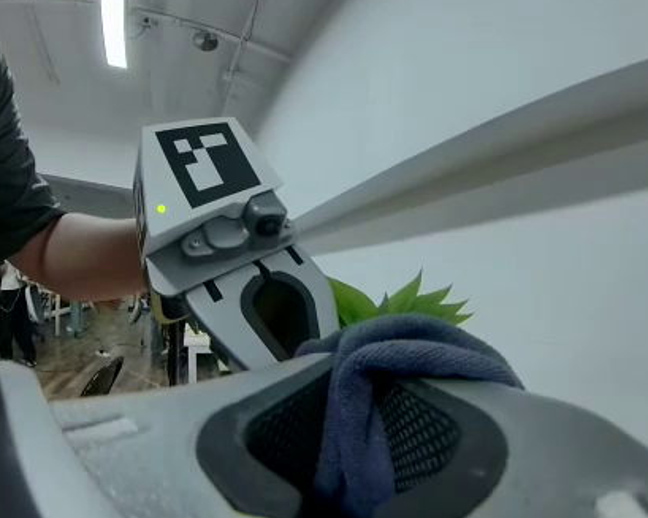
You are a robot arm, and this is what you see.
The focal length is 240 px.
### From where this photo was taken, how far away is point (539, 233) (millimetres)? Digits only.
377

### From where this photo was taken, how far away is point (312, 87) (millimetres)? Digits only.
1134

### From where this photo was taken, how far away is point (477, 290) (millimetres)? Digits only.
498

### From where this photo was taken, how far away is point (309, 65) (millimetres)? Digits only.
1258

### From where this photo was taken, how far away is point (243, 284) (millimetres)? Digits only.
149

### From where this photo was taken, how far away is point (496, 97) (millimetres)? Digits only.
318

